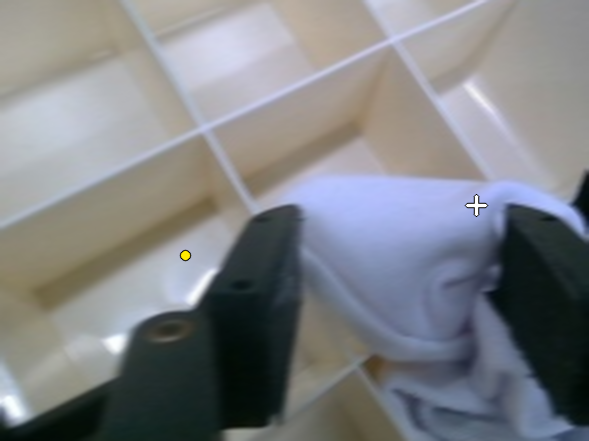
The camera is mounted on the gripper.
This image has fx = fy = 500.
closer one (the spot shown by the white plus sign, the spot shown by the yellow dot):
The spot shown by the white plus sign
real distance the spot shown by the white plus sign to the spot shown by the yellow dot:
9.4 centimetres
